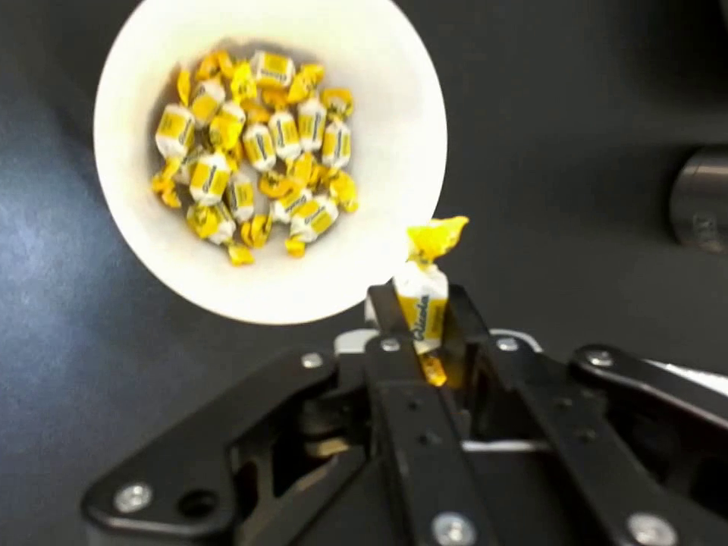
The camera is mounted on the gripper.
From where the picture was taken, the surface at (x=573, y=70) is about 0.399 m away.
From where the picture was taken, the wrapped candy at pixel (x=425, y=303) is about 0.161 m away.
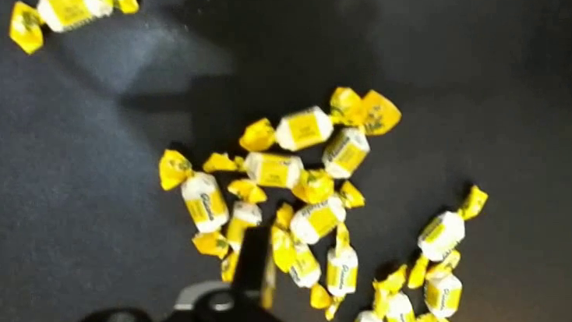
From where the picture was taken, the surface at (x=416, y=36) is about 0.264 m away.
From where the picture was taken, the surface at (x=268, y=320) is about 0.109 m away.
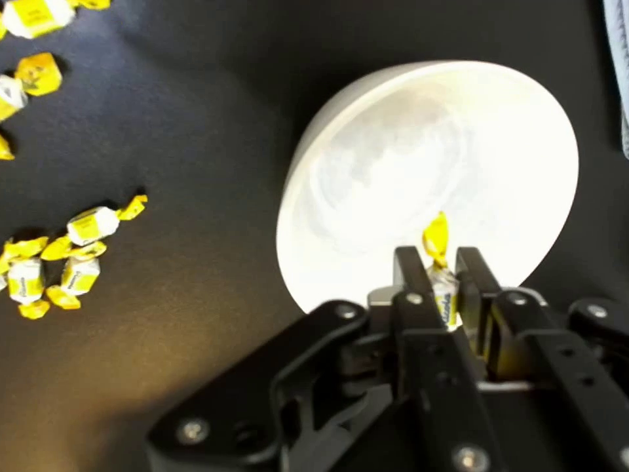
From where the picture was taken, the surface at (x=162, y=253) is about 0.303 m away.
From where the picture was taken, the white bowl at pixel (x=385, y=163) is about 0.286 m away.
